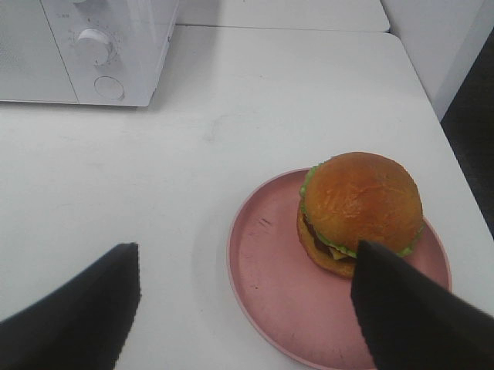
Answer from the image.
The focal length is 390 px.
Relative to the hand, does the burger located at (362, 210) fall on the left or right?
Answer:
right
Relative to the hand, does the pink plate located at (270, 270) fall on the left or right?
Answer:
right
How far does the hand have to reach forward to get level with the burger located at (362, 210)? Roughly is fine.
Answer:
17 centimetres
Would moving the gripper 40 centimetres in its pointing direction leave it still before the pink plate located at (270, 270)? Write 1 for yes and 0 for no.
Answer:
0
